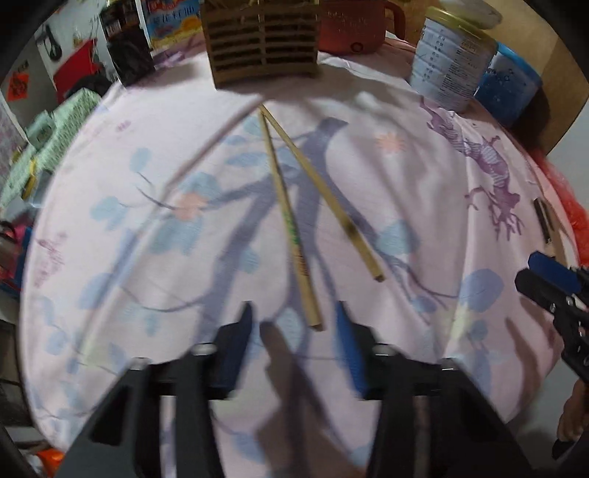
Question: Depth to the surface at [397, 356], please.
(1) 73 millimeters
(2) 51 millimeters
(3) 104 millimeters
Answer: (1)

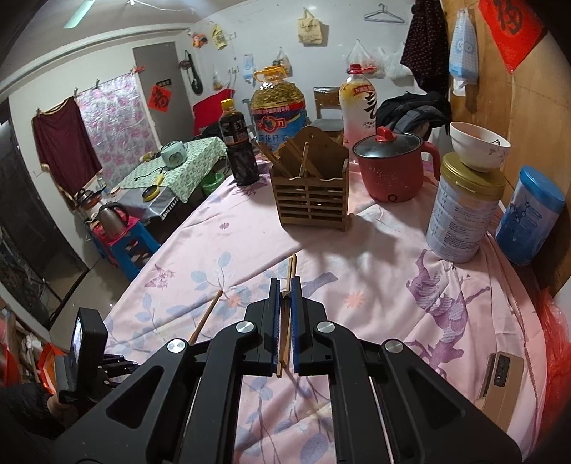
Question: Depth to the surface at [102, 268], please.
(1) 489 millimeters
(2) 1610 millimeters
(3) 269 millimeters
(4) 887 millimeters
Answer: (2)

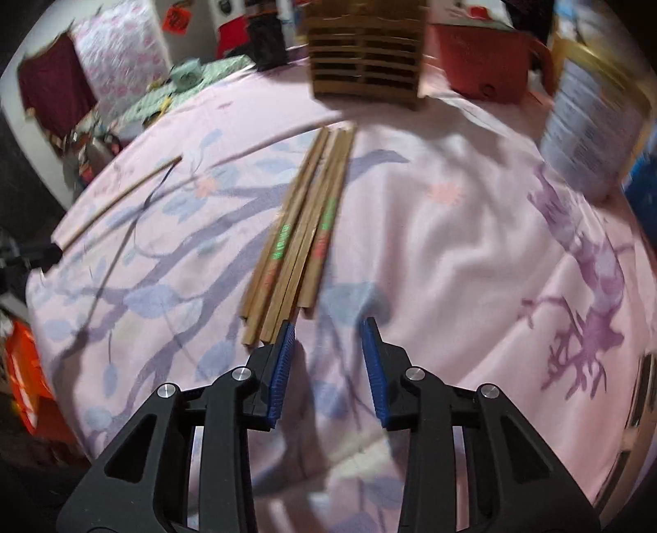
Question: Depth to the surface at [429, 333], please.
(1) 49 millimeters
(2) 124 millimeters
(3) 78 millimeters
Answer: (2)

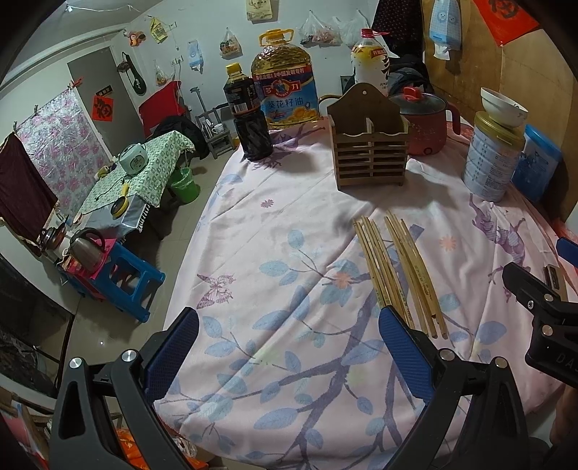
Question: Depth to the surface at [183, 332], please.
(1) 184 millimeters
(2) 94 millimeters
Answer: (2)

